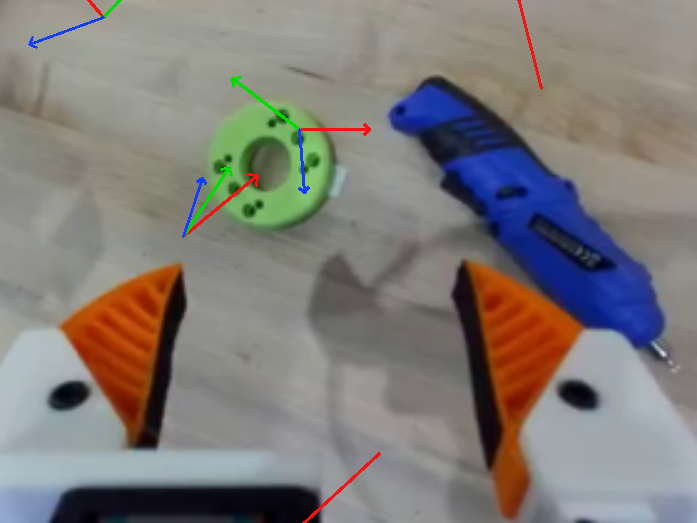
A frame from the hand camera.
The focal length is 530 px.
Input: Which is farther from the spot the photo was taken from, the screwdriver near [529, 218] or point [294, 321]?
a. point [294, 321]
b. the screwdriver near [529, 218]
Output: a
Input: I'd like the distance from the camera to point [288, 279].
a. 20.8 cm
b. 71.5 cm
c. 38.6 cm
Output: c
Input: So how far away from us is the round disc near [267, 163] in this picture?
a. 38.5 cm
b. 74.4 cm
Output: a
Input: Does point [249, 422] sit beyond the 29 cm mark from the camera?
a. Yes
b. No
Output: a
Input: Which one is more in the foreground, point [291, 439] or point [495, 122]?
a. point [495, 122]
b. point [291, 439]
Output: a
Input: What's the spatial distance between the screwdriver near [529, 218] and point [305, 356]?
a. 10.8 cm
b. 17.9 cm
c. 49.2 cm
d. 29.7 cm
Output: b
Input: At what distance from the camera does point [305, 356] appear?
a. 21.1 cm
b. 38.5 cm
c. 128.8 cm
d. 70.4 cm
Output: b
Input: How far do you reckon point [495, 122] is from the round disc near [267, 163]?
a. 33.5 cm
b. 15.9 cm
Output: b
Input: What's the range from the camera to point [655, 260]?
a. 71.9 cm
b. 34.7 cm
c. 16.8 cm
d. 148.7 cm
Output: b
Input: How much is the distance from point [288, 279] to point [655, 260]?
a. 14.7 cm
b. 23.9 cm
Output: b
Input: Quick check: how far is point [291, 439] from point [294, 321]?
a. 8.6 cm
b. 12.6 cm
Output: a
